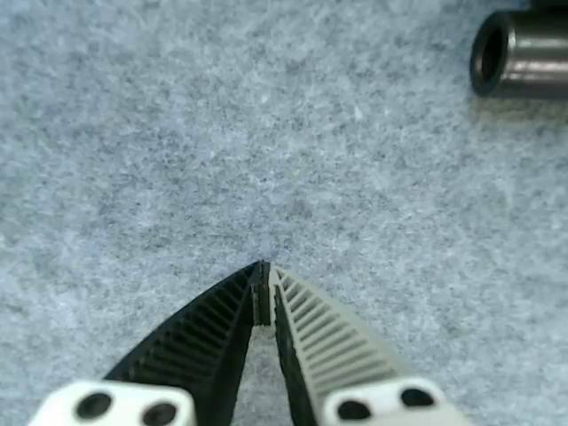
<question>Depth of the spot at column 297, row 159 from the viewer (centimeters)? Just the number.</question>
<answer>11.8</answer>
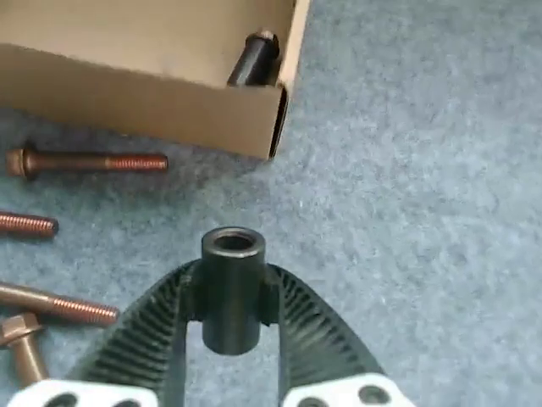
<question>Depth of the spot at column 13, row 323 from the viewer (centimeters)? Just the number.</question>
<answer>15.6</answer>
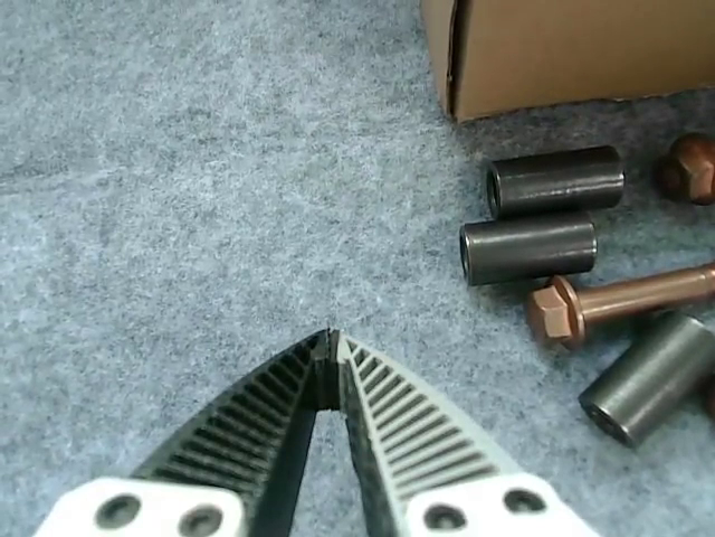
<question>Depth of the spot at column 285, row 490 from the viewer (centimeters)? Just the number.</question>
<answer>9.2</answer>
